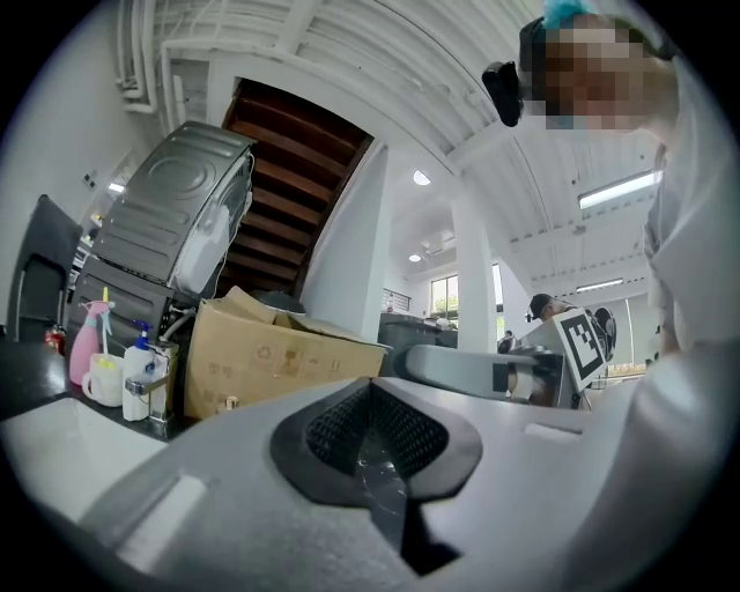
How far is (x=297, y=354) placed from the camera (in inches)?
15.68

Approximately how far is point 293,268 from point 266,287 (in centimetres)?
47.5

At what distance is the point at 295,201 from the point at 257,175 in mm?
466

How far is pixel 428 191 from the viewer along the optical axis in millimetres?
2033

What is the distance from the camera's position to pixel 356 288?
0.954m

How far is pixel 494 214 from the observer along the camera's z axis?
1.966 meters

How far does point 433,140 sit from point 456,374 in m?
1.988

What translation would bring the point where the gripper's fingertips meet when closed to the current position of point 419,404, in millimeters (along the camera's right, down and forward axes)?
(15, -1, -38)

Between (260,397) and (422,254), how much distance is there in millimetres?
3355

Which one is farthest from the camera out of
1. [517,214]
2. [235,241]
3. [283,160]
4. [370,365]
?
[517,214]

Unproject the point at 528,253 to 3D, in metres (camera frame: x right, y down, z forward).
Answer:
(2.714, -0.679, 2.319)

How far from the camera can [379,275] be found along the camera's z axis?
2.972ft

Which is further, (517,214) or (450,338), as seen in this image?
(517,214)

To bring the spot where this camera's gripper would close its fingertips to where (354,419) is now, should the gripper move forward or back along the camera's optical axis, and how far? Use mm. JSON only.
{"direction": "back", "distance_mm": 24}

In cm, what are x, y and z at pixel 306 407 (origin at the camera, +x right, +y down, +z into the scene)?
(-2.9, 5.3, 7.0)

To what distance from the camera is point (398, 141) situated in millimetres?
1176

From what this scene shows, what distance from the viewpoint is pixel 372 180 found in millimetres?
1282

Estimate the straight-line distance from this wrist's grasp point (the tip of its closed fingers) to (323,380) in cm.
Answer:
38.8

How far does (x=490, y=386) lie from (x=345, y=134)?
6.340ft

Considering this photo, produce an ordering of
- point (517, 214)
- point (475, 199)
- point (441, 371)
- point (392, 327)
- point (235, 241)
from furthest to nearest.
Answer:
point (517, 214) > point (235, 241) > point (475, 199) > point (392, 327) > point (441, 371)

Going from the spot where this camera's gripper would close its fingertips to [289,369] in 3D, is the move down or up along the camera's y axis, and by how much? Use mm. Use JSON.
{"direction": "down", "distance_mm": 134}

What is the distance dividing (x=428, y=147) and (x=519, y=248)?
2.322m

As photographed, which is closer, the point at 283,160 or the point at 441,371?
the point at 441,371

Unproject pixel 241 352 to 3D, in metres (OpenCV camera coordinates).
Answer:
(-0.296, 0.135, 0.335)

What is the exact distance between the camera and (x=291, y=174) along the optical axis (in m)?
1.411

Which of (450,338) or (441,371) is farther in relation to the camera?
(450,338)

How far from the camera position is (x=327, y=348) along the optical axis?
1.440ft
